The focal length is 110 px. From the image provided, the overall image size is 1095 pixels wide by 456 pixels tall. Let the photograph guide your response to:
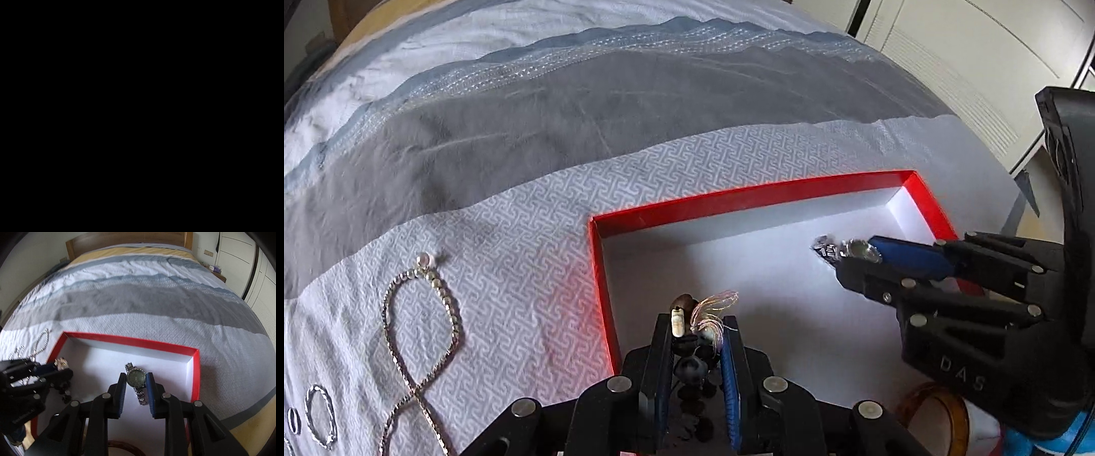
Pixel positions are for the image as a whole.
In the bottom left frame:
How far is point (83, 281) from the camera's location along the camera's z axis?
34.5 centimetres

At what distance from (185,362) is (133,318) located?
0.117 meters

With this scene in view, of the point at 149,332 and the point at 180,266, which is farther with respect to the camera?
the point at 180,266

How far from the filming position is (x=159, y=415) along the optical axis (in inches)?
2.46

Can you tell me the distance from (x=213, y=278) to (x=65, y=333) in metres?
0.741

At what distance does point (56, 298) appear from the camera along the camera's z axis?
0.287 meters

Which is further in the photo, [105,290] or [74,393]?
[105,290]

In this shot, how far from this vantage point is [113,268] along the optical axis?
0.408 m

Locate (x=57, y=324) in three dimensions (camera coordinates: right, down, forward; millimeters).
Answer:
(-192, -57, 202)

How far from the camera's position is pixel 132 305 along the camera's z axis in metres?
0.211

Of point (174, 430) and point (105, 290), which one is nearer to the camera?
point (174, 430)

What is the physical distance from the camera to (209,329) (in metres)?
0.170

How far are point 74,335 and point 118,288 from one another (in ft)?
0.656

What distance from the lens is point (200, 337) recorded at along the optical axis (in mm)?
161

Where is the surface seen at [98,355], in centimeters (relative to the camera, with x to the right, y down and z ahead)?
(-5.8, 1.1, 15.5)

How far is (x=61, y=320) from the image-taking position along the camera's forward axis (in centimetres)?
20.9

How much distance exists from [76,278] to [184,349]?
1.914 feet
